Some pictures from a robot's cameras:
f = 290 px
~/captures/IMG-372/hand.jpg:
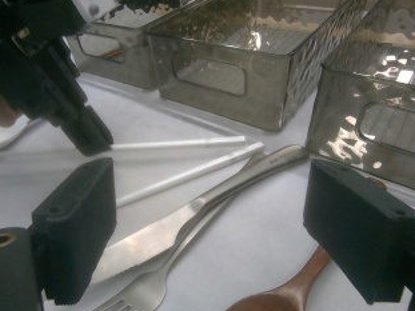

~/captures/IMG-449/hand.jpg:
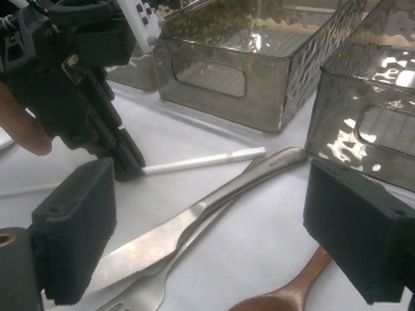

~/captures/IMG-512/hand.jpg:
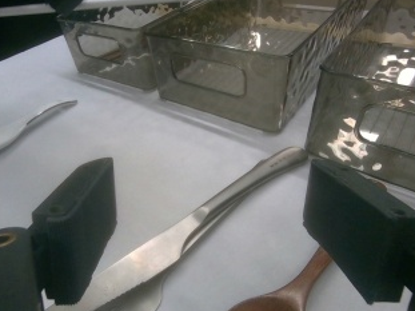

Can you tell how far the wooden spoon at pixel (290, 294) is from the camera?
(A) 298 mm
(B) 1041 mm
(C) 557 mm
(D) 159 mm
D
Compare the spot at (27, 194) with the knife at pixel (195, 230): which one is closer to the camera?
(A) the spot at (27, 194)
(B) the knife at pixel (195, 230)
B
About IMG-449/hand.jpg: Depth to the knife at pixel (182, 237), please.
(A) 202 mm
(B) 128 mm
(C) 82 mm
A
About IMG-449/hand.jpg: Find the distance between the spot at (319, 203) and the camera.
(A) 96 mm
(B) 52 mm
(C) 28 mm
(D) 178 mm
A
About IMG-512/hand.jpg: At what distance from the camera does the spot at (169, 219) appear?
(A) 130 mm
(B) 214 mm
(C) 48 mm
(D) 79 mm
B
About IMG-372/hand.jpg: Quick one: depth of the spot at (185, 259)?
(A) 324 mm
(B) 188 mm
B
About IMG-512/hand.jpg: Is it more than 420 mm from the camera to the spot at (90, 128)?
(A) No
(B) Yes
A
